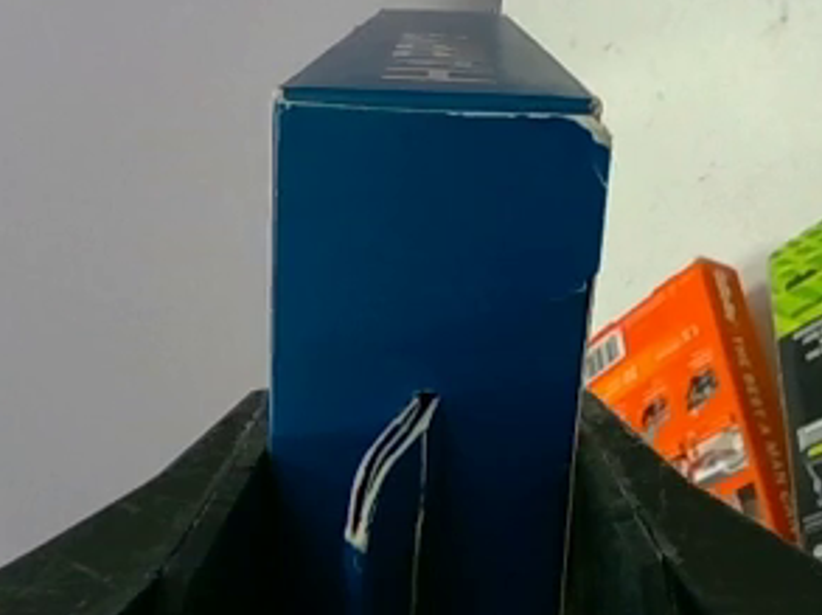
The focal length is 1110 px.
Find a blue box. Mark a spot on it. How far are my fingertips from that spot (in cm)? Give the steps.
Where the fingertips would meet: at (401, 399), depth: about 14.9 cm
Blue box: at (439, 150), depth: about 10.8 cm
Ahead = object depth - fingertip depth = 10.8 - 14.9 = -4.1 cm
Right of the fingertips: about 0.4 cm
Down from the fingertips: about -2.9 cm
Straight-line distance = sqrt(ahead^2 + right^2 + down^2) = sqrt((-4.1)^2 + 0.4^2 + (-2.9)^2) = 5.0 cm
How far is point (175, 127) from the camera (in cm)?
75.1
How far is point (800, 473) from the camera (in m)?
0.425
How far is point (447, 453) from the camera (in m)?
0.117
